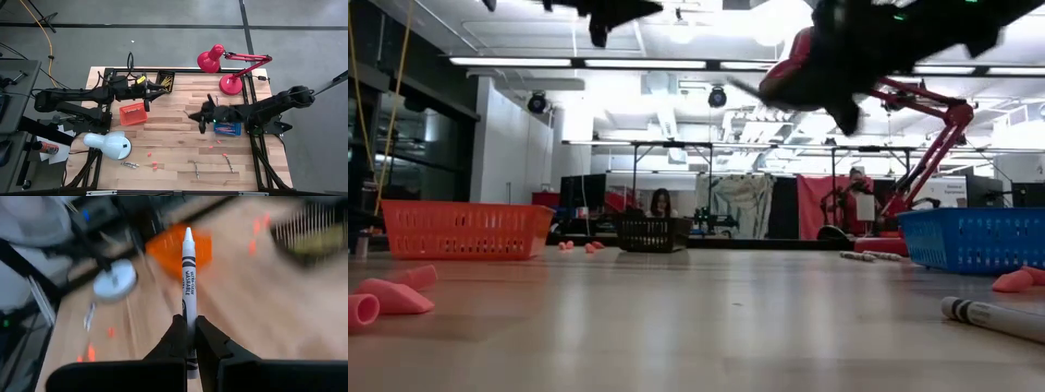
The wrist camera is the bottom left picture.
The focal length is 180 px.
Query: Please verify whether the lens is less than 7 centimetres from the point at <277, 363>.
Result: yes
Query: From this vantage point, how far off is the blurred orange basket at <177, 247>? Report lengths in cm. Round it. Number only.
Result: 50
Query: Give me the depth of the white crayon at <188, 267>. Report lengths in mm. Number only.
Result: 103
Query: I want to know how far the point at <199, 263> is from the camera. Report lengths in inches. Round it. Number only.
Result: 16
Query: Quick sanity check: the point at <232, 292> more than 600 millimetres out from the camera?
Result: no
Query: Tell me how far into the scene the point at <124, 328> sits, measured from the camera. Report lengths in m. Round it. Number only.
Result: 0.38
